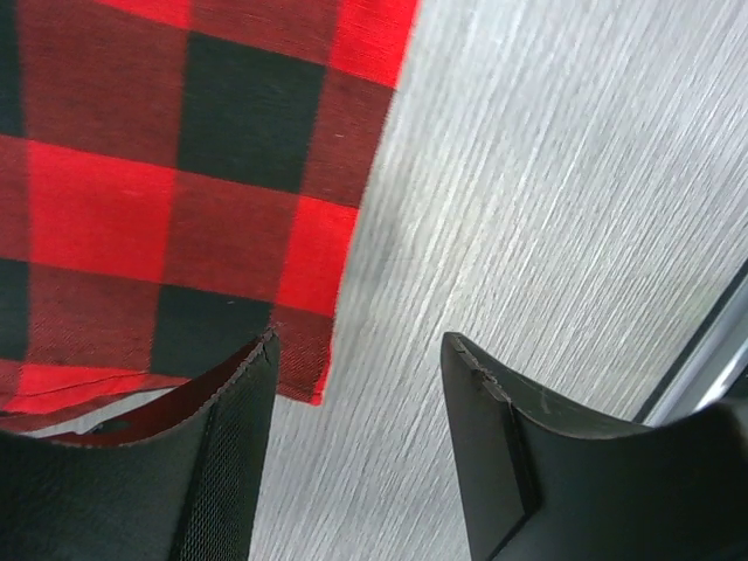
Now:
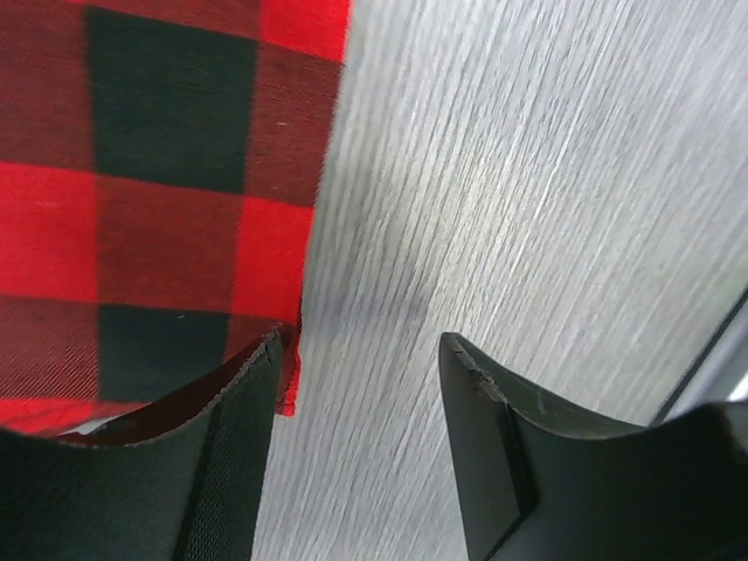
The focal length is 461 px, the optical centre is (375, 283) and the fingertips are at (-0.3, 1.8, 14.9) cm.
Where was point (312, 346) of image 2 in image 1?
[342, 332]
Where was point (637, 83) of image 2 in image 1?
[633, 119]
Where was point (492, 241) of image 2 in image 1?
[505, 246]
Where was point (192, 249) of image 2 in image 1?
[249, 240]
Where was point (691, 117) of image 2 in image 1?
[676, 149]
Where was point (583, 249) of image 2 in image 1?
[582, 258]
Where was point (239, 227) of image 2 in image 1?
[292, 222]
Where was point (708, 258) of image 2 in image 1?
[688, 271]
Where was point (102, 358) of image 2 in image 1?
[157, 334]
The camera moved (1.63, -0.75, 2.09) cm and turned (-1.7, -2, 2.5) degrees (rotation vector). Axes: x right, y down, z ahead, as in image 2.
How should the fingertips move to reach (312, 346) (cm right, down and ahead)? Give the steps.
Match in image 1: (342, 332)
Lens distortion: small
Corrected for the turn = (342, 332) rotated by (1.7, 2, -2.5) degrees = (360, 319)
Parallax in x = 360 − 312 = 48 px
Pixels from centre = 360 − 375 = -15 px
Depth = (focal length × move right − pixels from centre × move ahead) / parallax = (461 × 1.63 − (-15) × 2.09) / 48 = (751.43 − (-31.35)) / 48 = 782.78 / 48 = 16.3 cm
Right of the camera = (x − centre x) × depth / focal length = (312 − 375) × 16.3 / 461 = -2.2 cm
Down from the camera = (y − centre y) × depth / focal length = (346 − 283) × 16.3 / 461 = 2.2 cm
From the fingertips = (right, down, depth) − fingertips = (-2.2, 2.2, 16.3) − (-0.3, 1.8, 14.9) = (-1.9, 0.4, 1.4) cm
Would the fingertips close on that exact spot? maybe
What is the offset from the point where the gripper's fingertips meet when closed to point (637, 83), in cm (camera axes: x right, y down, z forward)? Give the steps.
Match in image 1: (633, 119)
Lens distortion: small
Corrected for the turn = (633, 119) rotated by (1.7, 2, -2.5) degrees = (650, 88)
Parallax in x = 650 − 637 = 13 px
Pixels from centre = 650 − 375 = 275 px
Depth = (focal length × move right − pixels from centre × move ahead) / parallax = (461 × 1.63 − 275 × 2.09) / 13 = (751.43 − 574.75) / 13 = 176.68 / 13 = 13.6 cm
Right of the camera = (x − centre x) × depth / focal length = (637 − 375) × 13.6 / 461 = 7.7 cm
Down from the camera = (y − centre y) × depth / focal length = (83 − 283) × 13.6 / 461 = -5.9 cm
From the fingertips = (right, down, depth) − fingertips = (7.7, -5.9, 13.6) − (-0.3, 1.8, 14.9) = (8.0, -7.7, -1.3) cm
Would the fingertips close on that exact spot? no
